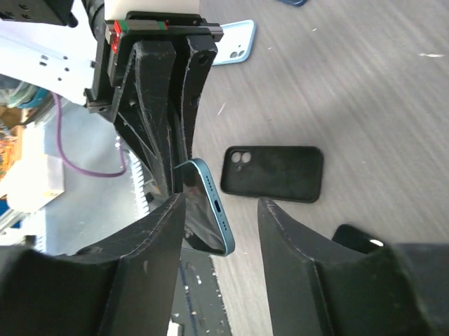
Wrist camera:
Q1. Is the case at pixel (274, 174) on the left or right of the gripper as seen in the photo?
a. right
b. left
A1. a

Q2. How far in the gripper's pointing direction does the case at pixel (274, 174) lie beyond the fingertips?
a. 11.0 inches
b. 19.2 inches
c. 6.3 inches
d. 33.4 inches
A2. c

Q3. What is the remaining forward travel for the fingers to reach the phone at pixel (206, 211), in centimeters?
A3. 1.6 centimeters.

